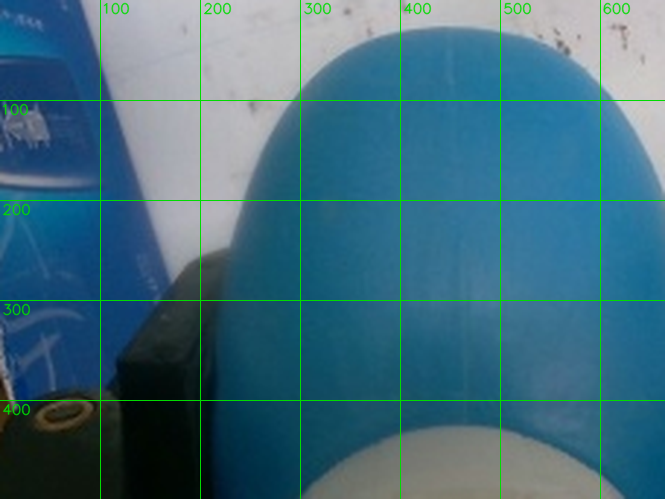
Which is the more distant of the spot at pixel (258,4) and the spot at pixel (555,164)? spot at pixel (258,4)
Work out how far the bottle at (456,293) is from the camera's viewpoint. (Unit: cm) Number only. 7
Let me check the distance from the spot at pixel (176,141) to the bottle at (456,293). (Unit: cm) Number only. 34
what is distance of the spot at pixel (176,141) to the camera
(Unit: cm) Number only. 38
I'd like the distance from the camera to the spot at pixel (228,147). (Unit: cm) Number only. 38
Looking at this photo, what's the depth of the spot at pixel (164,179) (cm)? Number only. 39
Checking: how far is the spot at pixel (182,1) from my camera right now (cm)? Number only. 36
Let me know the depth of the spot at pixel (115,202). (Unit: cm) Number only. 35
